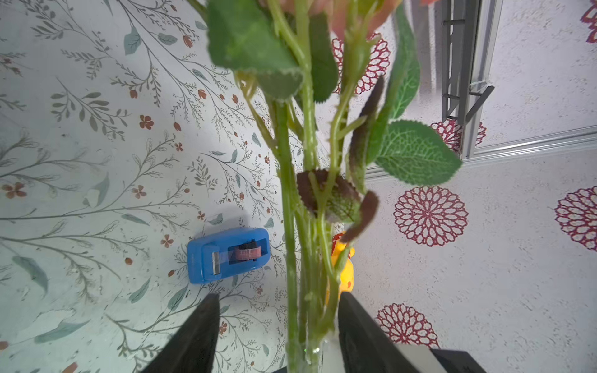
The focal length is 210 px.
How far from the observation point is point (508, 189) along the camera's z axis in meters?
0.614

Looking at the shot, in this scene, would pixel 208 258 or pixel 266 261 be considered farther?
pixel 266 261

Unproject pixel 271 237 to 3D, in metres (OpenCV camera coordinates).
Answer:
(-0.024, 0.096, 0.401)

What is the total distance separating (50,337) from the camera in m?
0.163

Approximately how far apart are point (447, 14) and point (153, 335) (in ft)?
2.134

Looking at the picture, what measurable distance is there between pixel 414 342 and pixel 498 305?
0.738 metres

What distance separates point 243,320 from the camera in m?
0.319

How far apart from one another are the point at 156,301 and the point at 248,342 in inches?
6.58

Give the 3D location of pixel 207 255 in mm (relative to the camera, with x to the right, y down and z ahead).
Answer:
(-93, 80, 254)

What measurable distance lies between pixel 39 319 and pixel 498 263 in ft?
2.882

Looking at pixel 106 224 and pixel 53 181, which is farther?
pixel 106 224

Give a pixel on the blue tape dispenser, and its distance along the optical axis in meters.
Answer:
(227, 255), 0.271 meters

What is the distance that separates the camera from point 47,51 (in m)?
0.184

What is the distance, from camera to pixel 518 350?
1.622 ft

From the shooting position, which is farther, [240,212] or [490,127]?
[490,127]

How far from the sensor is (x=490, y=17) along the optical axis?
0.392 meters

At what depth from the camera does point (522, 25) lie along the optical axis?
41.1cm

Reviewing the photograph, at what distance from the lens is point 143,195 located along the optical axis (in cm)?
23.1
